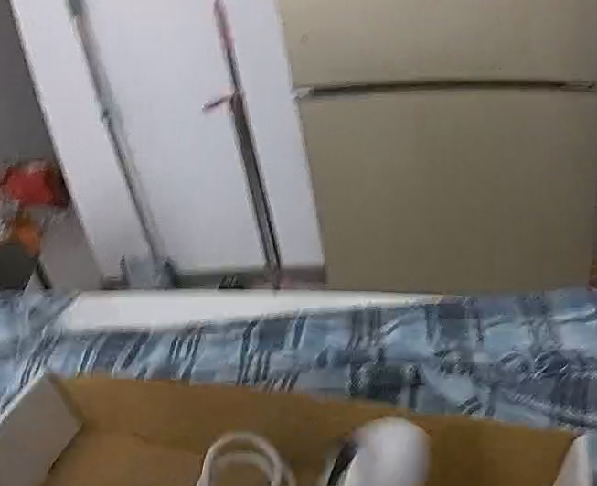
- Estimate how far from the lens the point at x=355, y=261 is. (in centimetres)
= 109.8
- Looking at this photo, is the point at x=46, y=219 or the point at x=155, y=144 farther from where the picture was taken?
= point at x=46, y=219
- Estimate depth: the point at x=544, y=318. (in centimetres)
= 29.2
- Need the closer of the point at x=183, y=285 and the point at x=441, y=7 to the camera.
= point at x=441, y=7
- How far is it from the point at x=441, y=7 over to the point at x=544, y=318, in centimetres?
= 69.1
